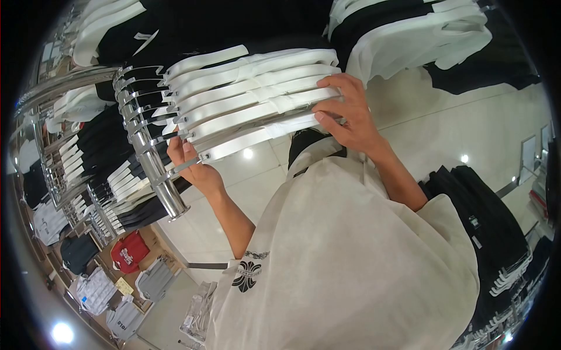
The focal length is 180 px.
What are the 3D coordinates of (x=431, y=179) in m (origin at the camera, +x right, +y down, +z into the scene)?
(1.254, -0.028, 1.158)

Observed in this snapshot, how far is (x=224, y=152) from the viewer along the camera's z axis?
0.814 ft

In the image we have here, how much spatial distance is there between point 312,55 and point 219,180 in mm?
266

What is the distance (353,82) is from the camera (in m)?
0.243

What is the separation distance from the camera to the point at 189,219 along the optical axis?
2210mm

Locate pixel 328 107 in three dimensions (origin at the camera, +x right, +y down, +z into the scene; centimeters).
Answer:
(7.0, -11.9, 26.0)

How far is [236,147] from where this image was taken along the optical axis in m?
0.253

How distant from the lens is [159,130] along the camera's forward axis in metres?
0.377

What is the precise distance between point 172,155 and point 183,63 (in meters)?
0.149

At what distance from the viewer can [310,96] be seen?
26.1cm

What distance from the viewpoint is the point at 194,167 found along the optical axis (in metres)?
0.251

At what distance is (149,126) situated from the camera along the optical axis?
14.73 inches

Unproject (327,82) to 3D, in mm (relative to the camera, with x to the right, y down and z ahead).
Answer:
(69, -162, 251)

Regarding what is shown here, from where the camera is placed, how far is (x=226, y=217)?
33.0 centimetres

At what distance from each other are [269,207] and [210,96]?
240 millimetres

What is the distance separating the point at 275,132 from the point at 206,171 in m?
0.126

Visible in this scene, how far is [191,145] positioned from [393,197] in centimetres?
38.1
